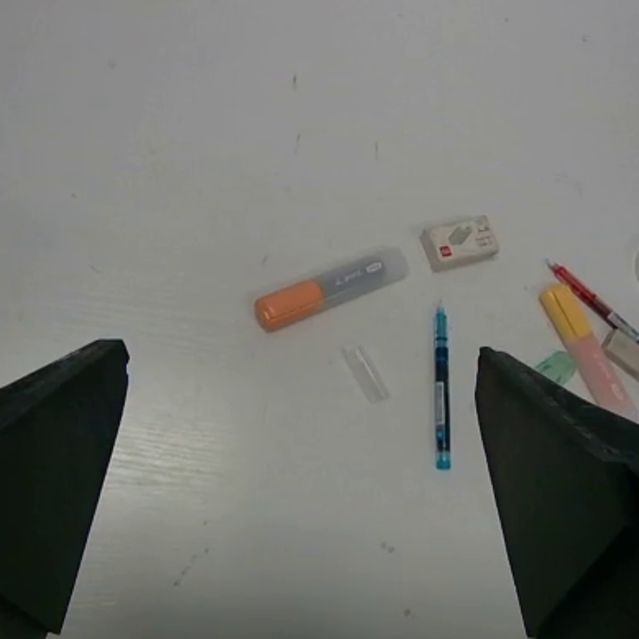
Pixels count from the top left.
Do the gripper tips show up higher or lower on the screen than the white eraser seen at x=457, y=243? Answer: The gripper tips are lower in the picture.
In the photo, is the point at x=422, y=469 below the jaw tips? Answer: Yes.
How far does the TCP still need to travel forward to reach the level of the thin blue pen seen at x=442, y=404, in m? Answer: Roughly 0.142 m.
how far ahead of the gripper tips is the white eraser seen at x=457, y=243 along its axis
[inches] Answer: Roughly 10.0 in ahead of the tips.
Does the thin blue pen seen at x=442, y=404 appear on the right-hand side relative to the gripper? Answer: yes
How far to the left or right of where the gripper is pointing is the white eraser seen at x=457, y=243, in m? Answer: 0.105 m to the right, roughly.
